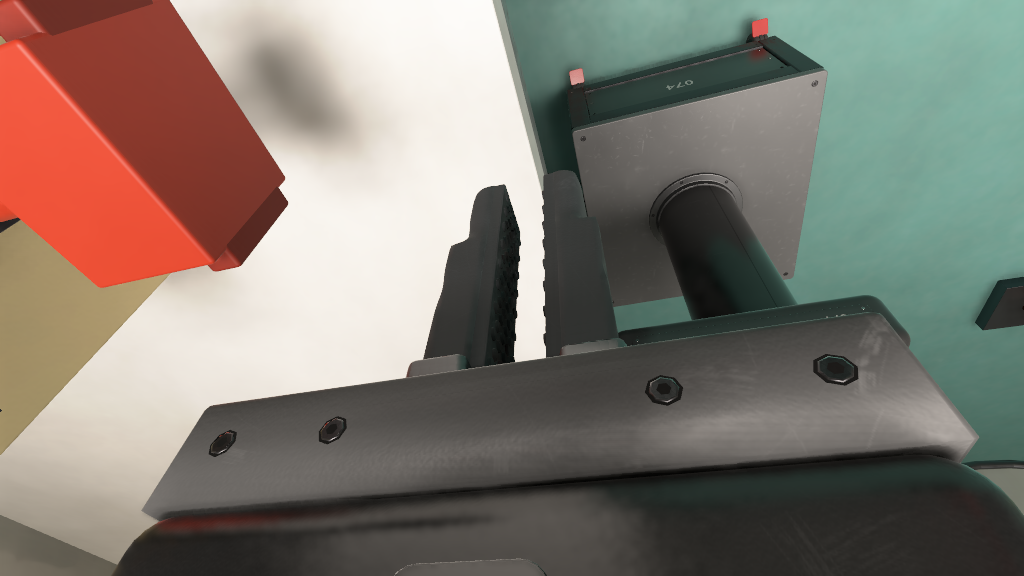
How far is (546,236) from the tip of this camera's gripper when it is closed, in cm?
3.7

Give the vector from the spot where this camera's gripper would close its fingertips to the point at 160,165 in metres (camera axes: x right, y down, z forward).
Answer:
(-0.143, -0.020, 0.026)

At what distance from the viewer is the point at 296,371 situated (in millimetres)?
553

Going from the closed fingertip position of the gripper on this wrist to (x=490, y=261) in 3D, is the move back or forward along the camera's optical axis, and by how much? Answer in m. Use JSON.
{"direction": "back", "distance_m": 0.035}

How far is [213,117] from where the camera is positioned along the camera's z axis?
0.208 metres

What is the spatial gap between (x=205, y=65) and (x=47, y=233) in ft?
0.316

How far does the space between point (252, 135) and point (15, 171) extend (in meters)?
0.088

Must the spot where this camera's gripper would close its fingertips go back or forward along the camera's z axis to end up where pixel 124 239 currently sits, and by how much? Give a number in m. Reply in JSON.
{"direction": "forward", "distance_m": 0.036}

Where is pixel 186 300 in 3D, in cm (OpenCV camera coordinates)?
(-34.1, 1.3, 48.0)

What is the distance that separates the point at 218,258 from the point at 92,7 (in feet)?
0.317

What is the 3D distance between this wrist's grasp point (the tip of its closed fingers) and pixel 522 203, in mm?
237

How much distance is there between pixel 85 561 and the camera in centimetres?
111.1

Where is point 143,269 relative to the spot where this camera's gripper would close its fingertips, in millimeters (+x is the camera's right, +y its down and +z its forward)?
(-166, 20, 47)

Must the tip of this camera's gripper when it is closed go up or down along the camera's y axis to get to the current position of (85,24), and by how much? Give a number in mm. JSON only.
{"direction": "up", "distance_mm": 64}

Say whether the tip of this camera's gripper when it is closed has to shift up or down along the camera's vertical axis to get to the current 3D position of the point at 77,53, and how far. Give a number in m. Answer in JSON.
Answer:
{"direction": "up", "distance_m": 0.052}

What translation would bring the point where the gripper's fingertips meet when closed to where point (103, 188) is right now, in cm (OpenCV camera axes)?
(-16.0, -1.0, 2.0)

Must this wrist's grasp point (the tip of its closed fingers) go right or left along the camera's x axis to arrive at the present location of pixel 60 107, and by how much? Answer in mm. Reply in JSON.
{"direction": "left", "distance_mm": 156}

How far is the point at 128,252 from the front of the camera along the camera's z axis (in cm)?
19.3

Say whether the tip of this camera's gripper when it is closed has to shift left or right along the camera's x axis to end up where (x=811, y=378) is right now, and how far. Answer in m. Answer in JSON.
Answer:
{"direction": "right", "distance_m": 0.031}

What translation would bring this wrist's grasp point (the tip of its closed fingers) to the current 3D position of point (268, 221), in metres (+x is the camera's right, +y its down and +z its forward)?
(-0.129, -0.006, 0.079)
